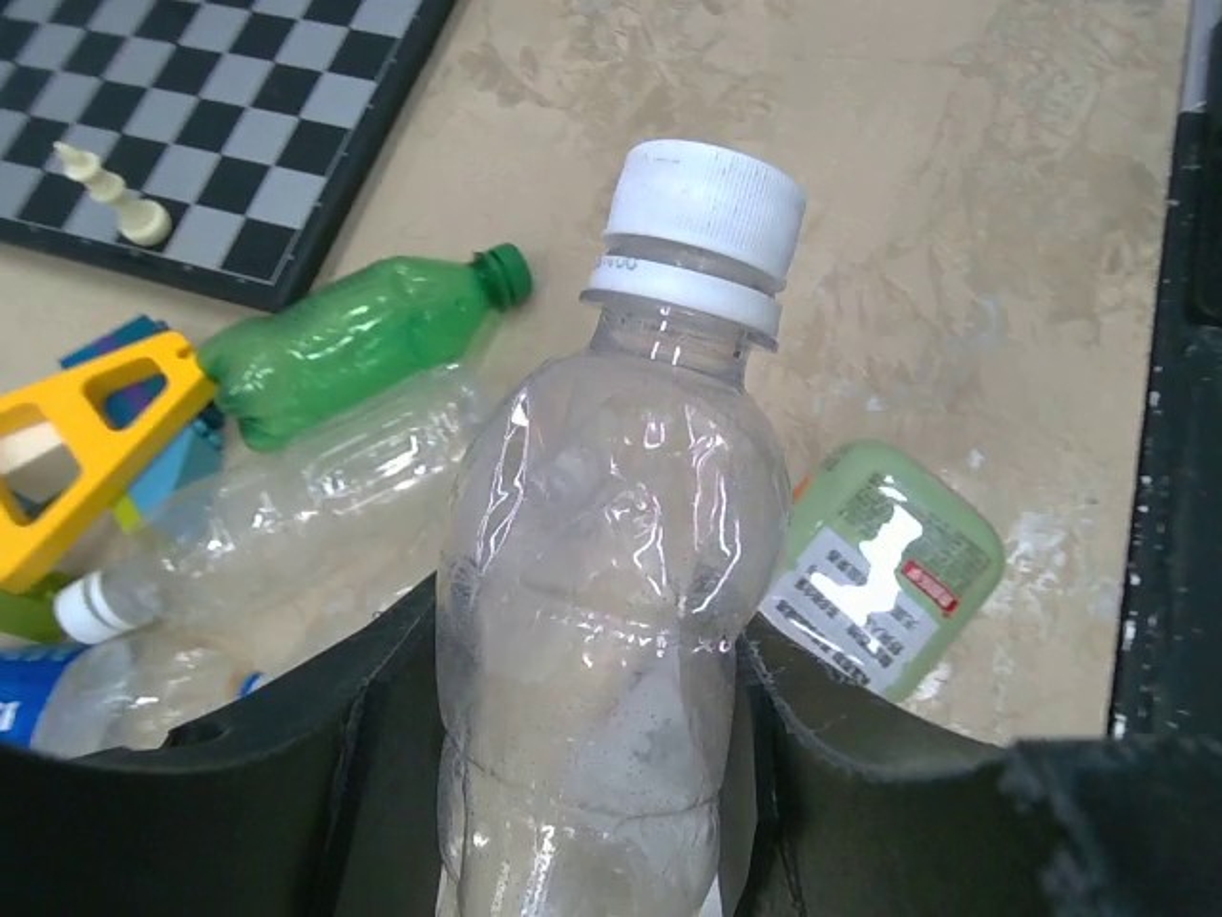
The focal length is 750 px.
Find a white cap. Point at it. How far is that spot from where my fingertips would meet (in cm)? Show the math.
Where the fingertips would meet: pixel (582, 587), depth ≈ 14.8 cm
White cap: pixel (86, 616), depth ≈ 32.3 cm
Forward = object depth - fingertip depth = 32.3 - 14.8 = 17.5 cm
Right of the fingertips ≈ -22.7 cm
Down from the fingertips ≈ 4.2 cm
Straight-line distance = √(forward² + right² + down²) = √(17.5² + (-22.7)² + 4.2²) = 29.0 cm
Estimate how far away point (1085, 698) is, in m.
0.314
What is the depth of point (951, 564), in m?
0.262
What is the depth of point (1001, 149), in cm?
40.6
